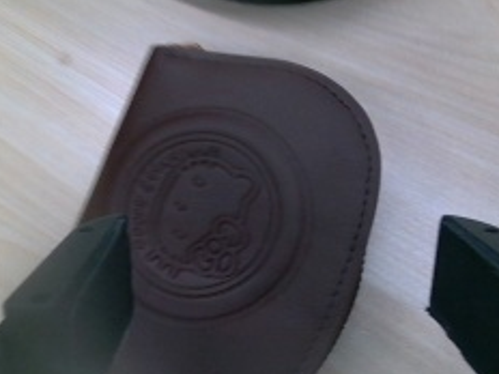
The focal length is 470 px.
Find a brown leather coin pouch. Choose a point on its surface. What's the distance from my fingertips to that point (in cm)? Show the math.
Where the fingertips would meet: at (277, 241), depth ≈ 11.2 cm
Brown leather coin pouch: at (239, 177), depth ≈ 13.5 cm
Forward = object depth - fingertip depth = 13.5 - 11.2 = 2.3 cm
Right of the fingertips ≈ -0.9 cm
Down from the fingertips ≈ -1.7 cm
Straight-line distance = √(forward² + right² + down²) = √(2.3² + (-0.9)² + (-1.7)²) = 3.0 cm
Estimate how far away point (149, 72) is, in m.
0.15
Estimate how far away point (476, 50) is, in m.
0.16
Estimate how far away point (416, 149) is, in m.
0.16
